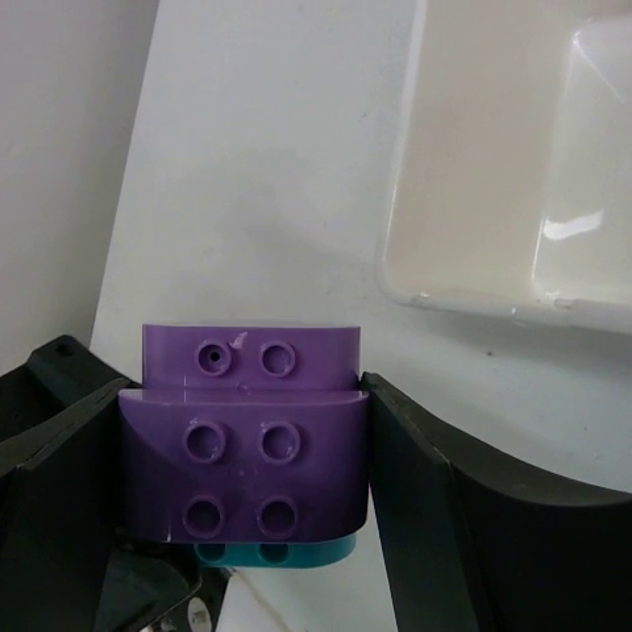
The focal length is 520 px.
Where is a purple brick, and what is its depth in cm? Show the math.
Position in the image: (227, 466)
Opposite edges: (124, 466), (366, 466)
Size in pixels = 366 - 124 = 242 px
True size ~ 5.6 cm
Depth = focal length * true size / size in pixels = 520 * 5.6 / 242 = 12.0 cm
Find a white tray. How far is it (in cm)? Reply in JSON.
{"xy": [536, 200], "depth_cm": 22.6}
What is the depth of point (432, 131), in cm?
18.5
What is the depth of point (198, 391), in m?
0.124
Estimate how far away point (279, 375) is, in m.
0.127
